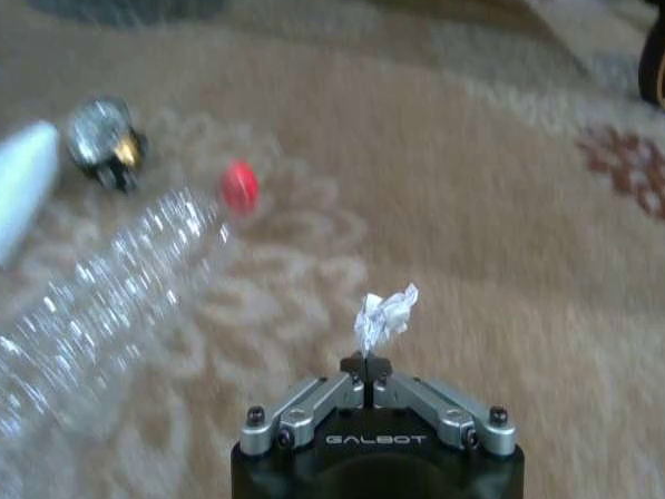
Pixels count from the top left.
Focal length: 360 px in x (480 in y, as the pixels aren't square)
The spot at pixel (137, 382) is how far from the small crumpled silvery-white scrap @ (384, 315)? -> 16.2 cm
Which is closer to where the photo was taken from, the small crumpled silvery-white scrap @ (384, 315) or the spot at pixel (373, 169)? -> the small crumpled silvery-white scrap @ (384, 315)
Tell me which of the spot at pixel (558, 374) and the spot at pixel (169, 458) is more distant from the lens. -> the spot at pixel (558, 374)
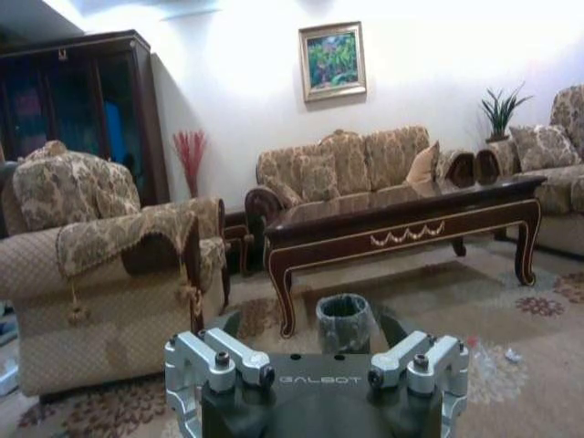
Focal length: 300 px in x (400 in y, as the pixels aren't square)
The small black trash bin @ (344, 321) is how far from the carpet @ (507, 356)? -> 73.6 cm
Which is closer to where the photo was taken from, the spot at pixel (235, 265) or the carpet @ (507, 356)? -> the carpet @ (507, 356)
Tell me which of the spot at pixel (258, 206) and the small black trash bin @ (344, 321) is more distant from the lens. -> the spot at pixel (258, 206)
